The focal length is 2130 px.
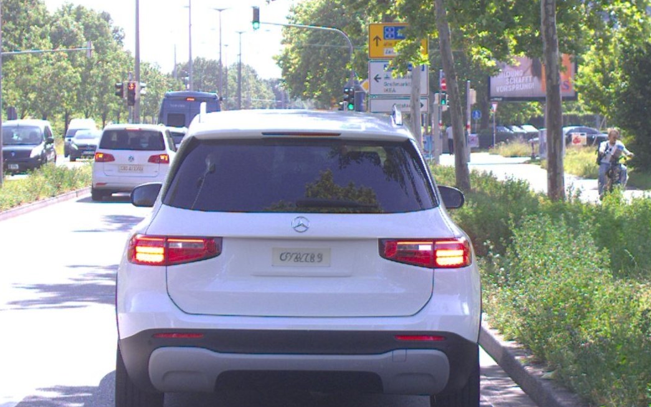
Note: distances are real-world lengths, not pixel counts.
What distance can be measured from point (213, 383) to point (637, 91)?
51.1 metres

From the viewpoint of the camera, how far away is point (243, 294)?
999cm

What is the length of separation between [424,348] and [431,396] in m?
0.24

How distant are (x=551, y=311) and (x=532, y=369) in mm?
1316

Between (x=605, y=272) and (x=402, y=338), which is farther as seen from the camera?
(x=605, y=272)

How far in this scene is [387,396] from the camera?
1005 cm

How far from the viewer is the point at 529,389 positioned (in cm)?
1287

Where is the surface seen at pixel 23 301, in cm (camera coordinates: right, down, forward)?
(-264, 85, 1870)

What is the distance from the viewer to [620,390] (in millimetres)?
10666

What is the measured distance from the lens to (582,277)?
14.9 meters

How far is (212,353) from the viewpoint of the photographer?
32.6 ft

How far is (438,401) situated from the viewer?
10048 mm

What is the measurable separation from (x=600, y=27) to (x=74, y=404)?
111 ft

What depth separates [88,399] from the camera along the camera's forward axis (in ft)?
39.6

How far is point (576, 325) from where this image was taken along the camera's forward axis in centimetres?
1306

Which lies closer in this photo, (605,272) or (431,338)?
(431,338)

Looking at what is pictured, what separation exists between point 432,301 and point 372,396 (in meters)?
0.52

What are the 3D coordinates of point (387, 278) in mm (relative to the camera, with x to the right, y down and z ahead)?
(290, 351, 10041)

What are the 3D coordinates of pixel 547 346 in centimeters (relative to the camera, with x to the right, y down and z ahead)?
(138, 88, 1325)

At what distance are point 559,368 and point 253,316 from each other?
11.2 ft
